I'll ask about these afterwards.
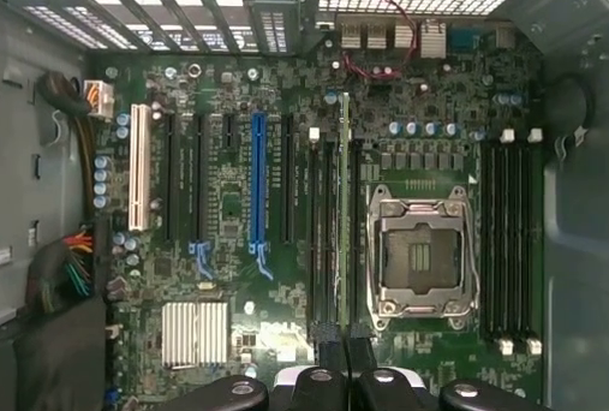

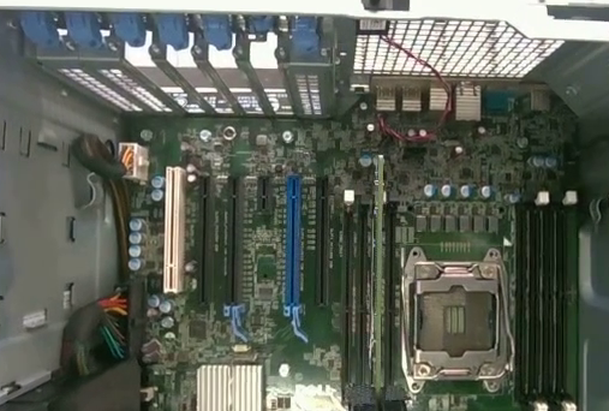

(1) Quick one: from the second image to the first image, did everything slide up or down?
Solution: Up
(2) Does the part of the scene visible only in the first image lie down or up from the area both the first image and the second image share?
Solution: Down
